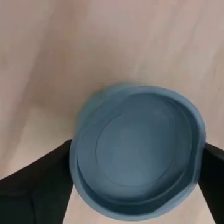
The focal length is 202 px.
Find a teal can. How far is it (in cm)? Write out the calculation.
Position in the image: (136, 151)
Edges: (71, 143), (201, 163)
Span in pixels = √((201 − 71)² + (163 − 143)²) = 132 px
Physical span ≈ 6.2 cm
Depth = focal length × physical span ÷ span in pixels = 202 × 6.2 ÷ 132 = 9.5 cm
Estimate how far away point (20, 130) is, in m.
0.110
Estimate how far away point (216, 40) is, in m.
0.116
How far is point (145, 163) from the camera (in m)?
0.105
